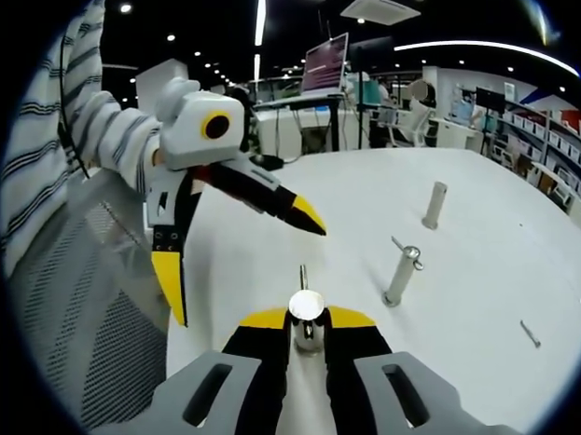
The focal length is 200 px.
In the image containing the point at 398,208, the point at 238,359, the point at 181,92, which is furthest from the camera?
the point at 398,208

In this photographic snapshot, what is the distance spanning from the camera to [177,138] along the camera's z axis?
130 millimetres

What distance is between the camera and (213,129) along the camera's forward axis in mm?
142

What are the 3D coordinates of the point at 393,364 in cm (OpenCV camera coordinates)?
(3.5, 5.1, 4.8)

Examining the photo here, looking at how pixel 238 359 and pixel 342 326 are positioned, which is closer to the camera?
pixel 238 359

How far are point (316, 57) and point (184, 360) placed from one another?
0.953m

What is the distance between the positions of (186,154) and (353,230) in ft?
0.683

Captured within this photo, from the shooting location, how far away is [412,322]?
12.9 cm

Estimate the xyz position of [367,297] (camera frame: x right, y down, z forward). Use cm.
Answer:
(7.0, 7.4, 16.1)

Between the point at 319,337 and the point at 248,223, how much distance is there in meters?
0.204

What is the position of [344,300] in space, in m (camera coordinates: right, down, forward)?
(0.048, 0.075, 0.163)

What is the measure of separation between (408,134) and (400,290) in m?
2.166

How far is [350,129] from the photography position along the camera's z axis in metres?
1.837

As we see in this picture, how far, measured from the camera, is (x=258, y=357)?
0.061 m

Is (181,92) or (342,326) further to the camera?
(181,92)

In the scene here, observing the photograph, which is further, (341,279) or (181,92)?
(341,279)

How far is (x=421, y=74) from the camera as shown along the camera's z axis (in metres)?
3.536

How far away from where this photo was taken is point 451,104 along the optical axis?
122.20 inches

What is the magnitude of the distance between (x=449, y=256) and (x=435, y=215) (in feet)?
0.207

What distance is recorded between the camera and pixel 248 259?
22.1 centimetres

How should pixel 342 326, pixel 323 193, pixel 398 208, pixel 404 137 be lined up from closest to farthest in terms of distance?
1. pixel 342 326
2. pixel 398 208
3. pixel 323 193
4. pixel 404 137

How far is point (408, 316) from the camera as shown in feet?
0.443

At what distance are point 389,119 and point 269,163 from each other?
2.086 metres
